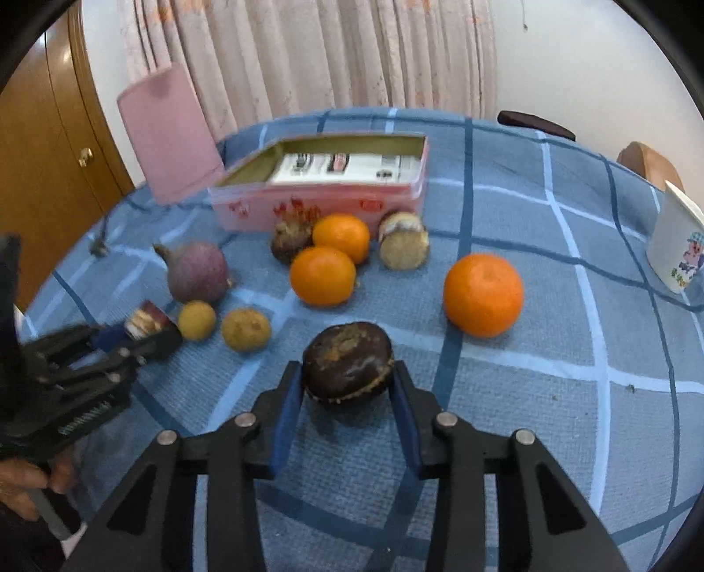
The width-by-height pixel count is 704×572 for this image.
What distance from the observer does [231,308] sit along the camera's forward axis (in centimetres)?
18.0

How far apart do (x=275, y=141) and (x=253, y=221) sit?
152 millimetres

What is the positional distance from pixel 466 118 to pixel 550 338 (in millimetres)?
303

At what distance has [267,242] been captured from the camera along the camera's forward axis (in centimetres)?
22.6

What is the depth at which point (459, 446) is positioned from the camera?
0.06m

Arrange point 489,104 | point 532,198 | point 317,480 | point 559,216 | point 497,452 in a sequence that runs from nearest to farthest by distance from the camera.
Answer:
point 497,452, point 317,480, point 559,216, point 532,198, point 489,104

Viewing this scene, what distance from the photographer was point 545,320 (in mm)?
136

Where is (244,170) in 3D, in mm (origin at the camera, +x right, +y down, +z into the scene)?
(-114, -150, 270)

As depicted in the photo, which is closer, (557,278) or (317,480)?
(317,480)

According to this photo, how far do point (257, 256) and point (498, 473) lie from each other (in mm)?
215

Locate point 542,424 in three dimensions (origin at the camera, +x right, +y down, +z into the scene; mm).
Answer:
(100, 62, 98)

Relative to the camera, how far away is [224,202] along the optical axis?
0.22 meters

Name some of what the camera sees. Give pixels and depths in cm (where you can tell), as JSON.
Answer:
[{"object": "dark pastry", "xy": [348, 365], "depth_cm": 10.8}, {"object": "paper cup", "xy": [678, 247]}]

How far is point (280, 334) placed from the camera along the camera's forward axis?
0.16m

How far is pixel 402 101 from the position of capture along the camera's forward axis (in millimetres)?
1162

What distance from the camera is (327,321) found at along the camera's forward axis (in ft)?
0.53

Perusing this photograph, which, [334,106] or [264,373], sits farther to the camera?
[334,106]

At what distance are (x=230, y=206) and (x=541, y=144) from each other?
1.220 feet
